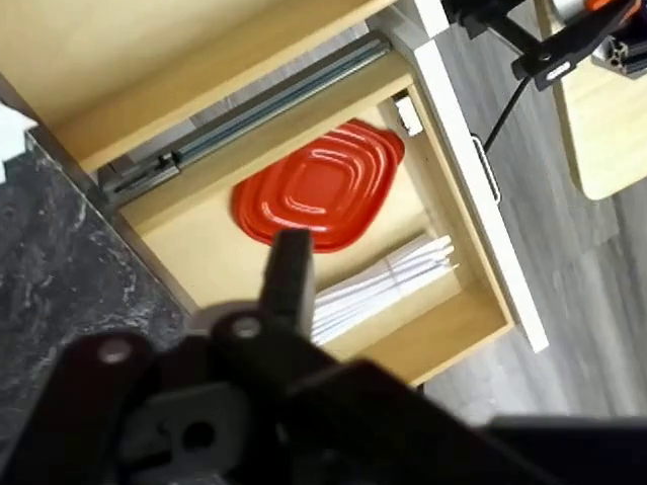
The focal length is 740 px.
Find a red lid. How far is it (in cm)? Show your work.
Location: (320, 192)
Edge pixels: (253, 237), (404, 151)
Span in pixels = √((404 − 253)² + (237 − 151)²) = 174 px
Real span ≈ 17.9 cm
Depth = focal length × real span ÷ span in pixels = 740 × 17.9 ÷ 174 = 76.1 cm
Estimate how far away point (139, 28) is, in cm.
62.0
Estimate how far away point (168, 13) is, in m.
0.621
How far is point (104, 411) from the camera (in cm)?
9.4
